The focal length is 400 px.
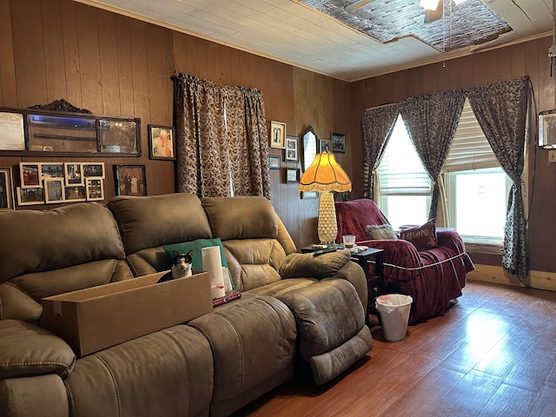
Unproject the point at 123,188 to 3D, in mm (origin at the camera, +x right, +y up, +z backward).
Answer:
(-1205, 159, -3146)

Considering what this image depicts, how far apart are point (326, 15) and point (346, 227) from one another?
1.96 metres

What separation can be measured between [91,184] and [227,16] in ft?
5.65

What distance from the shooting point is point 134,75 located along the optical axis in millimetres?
3225

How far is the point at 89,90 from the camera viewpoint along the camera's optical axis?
2.97 meters

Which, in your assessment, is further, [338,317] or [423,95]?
[423,95]

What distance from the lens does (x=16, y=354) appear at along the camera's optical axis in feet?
4.34

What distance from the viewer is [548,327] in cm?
304

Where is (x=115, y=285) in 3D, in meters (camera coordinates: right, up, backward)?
(-0.83, -0.39, -2.05)

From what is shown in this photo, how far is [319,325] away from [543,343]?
1678 millimetres

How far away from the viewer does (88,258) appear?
2.15 meters

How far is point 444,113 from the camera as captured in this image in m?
4.57

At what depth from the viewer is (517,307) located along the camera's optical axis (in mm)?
3512

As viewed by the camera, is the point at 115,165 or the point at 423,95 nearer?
the point at 115,165

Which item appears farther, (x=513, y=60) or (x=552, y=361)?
(x=513, y=60)

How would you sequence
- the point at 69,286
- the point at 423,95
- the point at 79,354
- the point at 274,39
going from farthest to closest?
the point at 423,95, the point at 274,39, the point at 69,286, the point at 79,354

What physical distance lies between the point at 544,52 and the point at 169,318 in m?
4.21

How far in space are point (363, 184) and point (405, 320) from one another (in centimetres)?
278

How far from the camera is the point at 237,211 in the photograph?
2.97 metres

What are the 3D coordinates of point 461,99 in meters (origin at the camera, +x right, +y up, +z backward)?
(2.02, 1.20, -4.43)

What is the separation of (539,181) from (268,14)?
3078mm

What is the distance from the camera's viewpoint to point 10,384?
1.27m

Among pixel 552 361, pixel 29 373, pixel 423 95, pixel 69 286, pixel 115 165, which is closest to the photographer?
pixel 29 373
